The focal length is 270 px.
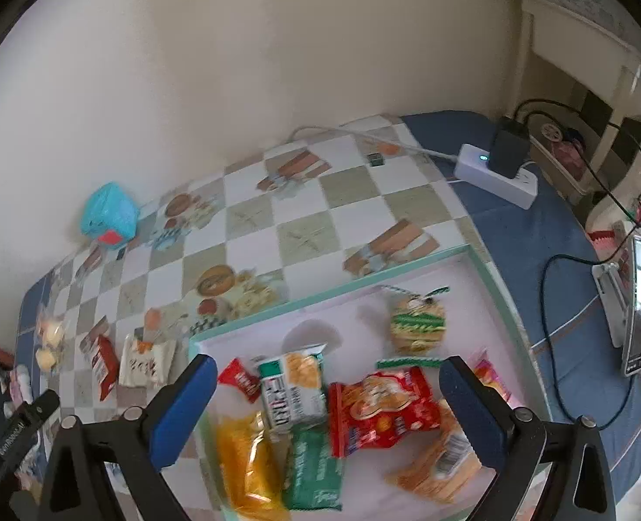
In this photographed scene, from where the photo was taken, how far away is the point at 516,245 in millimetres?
249

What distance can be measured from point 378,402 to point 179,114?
42.0 cm

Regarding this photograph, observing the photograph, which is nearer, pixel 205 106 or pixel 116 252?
pixel 205 106

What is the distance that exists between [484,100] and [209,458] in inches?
26.26

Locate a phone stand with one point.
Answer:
[626, 302]

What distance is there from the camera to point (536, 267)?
23.1cm

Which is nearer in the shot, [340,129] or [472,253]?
[472,253]

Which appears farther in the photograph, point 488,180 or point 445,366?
point 488,180

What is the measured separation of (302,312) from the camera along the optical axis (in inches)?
9.77

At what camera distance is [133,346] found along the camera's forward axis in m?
0.251

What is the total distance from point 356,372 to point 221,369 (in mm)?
132

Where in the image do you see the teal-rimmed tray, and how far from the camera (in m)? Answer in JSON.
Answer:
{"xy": [321, 300], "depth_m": 0.242}

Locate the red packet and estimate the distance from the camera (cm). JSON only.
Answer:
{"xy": [103, 363], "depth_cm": 24.1}

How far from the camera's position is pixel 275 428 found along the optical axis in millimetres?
182

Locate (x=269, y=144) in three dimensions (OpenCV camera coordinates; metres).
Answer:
(-0.080, -0.185, 0.394)

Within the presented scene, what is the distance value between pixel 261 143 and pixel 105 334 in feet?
1.240

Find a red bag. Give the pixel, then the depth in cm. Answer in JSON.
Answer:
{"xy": [384, 409], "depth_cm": 16.5}

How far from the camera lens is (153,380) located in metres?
0.228

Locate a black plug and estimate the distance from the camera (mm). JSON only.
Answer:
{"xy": [502, 167], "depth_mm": 258}

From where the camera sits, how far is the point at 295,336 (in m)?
0.245

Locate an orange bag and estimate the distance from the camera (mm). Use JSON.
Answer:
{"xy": [249, 466], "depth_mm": 154}

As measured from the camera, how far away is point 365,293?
0.819ft

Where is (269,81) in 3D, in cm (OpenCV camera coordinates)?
(-7.1, -25.0, 30.9)
